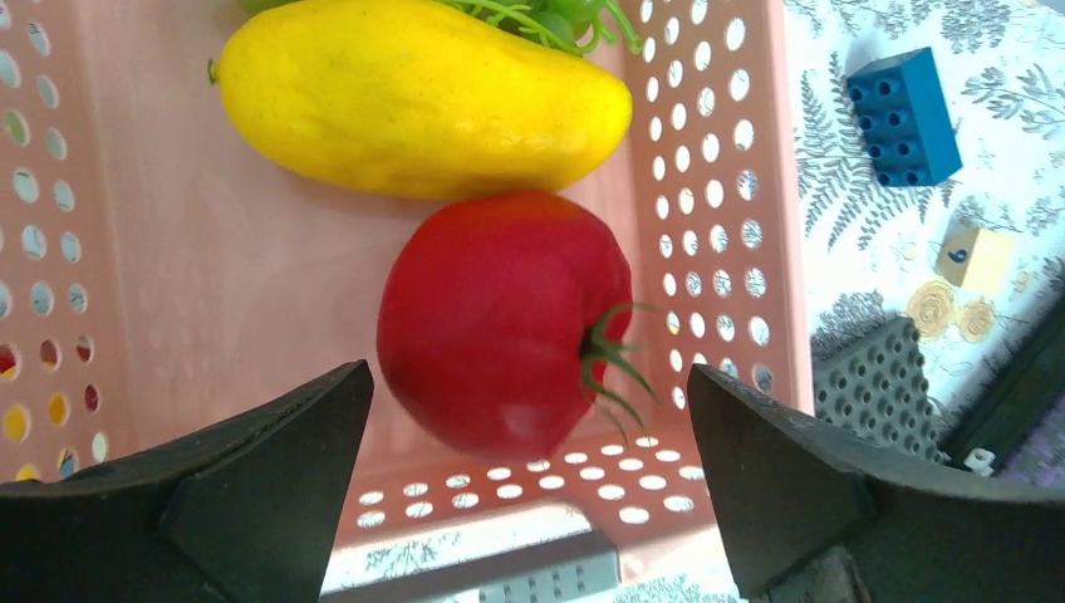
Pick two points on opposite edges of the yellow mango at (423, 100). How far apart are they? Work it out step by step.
True size: about 11.7 cm
Opposite edges: (222, 100), (631, 100)
Size in the image = 631 - 222 = 409 px
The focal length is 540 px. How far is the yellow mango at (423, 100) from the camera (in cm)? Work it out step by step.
Distance from the camera = focal length * true size / size in the image = 540 * 11.7 / 409 = 15.4 cm
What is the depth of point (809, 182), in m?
0.28
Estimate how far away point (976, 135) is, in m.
0.30
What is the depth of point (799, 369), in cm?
15.3
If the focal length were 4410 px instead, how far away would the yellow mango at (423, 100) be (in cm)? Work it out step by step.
Distance from the camera = focal length * true size / size in the image = 4410 * 11.7 / 409 = 126.2 cm
